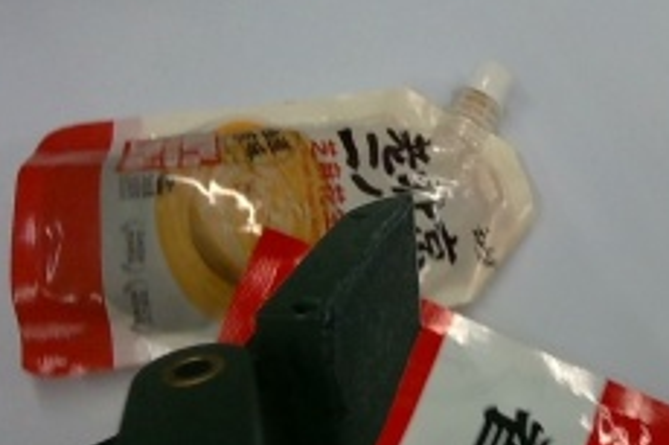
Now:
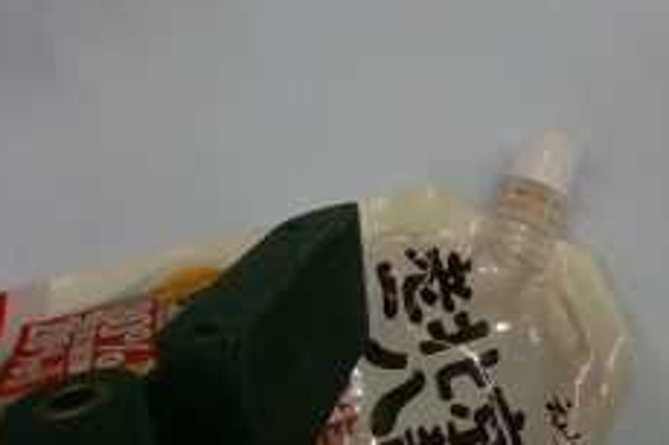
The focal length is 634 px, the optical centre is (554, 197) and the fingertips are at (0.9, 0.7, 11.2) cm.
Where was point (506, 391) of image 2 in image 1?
[447, 223]
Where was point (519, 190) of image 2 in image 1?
[468, 96]
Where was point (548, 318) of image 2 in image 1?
[479, 180]
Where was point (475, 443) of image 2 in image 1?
[424, 250]
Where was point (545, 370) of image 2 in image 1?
[474, 211]
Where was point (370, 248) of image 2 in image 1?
[361, 124]
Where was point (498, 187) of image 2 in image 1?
[454, 94]
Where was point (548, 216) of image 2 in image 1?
[486, 116]
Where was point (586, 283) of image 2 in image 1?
[508, 164]
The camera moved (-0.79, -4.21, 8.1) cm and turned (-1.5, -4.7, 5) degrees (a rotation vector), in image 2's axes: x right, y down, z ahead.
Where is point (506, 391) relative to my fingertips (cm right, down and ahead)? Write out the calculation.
Match in image 1: (447, 223)
Lens distortion: small
Corrected for the turn = (447, 223) rotated by (1.5, 4.7, -5) degrees = (502, 213)
Disparity in y = 213 - 391 = -178 px
Pixels from centre = 213 - 197 = 16 px
Depth = (focal length × move down - pixels from centre × move ahead) / disparity = (634 × (-4.21) - 16 × 8.1) / (-178) = (-2669.14 - 129.6) / (-178) = -2798.74 / (-178) = 15.7 cm
Right of the camera = (x - centre x) × depth / focal length = (506 - 554) × 15.7 / 634 = -1.2 cm
Down from the camera = (y - centre y) × depth / focal length = (391 - 197) × 15.7 / 634 = 4.8 cm
Offset = (right, down, depth) - fingertips = (-1.2, 4.8, 15.7) - (0.9, 0.7, 11.2) = (-2.1, 4.1, 4.5) cm
If I closed now, would that point be between the fingertips? no
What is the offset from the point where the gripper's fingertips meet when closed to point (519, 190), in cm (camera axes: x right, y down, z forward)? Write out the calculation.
Match in image 1: (468, 96)
Lens distortion: small
Corrected for the turn = (468, 96) rotated by (1.5, 4.7, -5) degrees = (511, 85)
Disparity in y = 85 - 190 = -105 px
Pixels from centre = 85 - 197 = -112 px
Depth = (focal length × move down - pixels from centre × move ahead) / disparity = (634 × (-4.21) - (-112) × 8.1) / (-105) = (-2669.14 - (-907.2)) / (-105) = -1761.94 / (-105) = 16.8 cm
Right of the camera = (x - centre x) × depth / focal length = (519 - 554) × 16.8 / 634 = -0.9 cm
Down from the camera = (y - centre y) × depth / focal length = (190 - 197) × 16.8 / 634 = -0.2 cm
Offset = (right, down, depth) - fingertips = (-0.9, -0.2, 16.8) - (0.9, 0.7, 11.2) = (-1.8, -0.9, 5.6) cm
If I closed now, would that point be between the fingertips? no
